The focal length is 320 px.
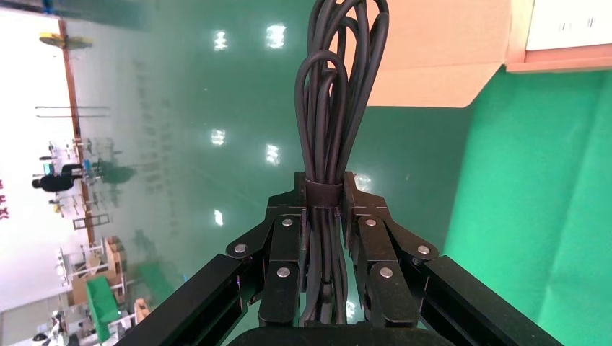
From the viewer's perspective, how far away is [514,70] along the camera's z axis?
1.001ft

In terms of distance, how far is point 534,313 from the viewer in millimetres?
337
